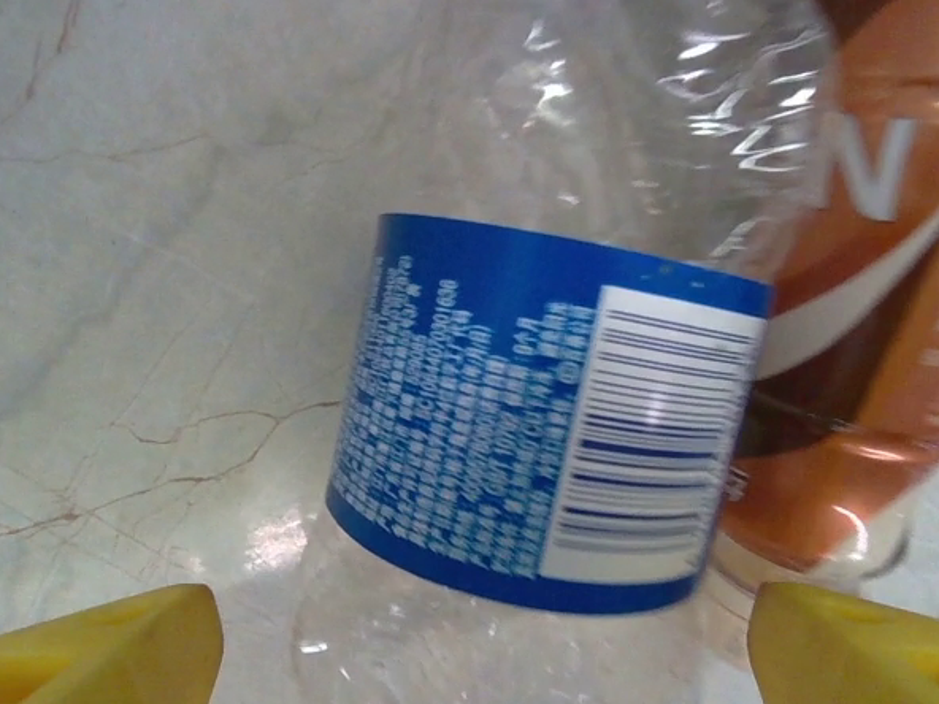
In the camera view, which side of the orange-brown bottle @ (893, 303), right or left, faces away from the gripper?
right

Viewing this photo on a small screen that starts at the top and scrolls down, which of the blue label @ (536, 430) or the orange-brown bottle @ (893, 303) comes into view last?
the blue label

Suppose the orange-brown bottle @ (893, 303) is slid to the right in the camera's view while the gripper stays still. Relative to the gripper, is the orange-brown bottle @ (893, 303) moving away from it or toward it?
away from it

